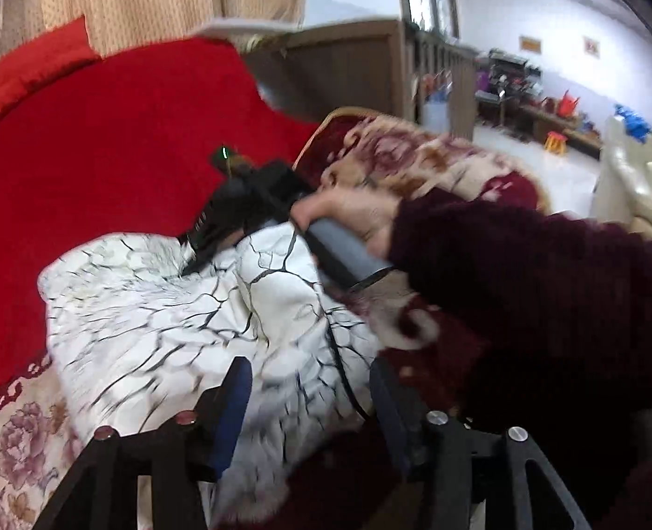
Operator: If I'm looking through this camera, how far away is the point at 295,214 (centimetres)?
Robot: 25.4 cm.
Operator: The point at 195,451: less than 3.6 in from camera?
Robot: Yes.
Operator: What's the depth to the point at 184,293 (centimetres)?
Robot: 24.0 cm.
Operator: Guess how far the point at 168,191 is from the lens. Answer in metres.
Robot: 0.489 m.
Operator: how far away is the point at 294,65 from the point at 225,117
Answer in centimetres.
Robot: 47.4 cm.
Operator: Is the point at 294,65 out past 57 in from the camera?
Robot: No.
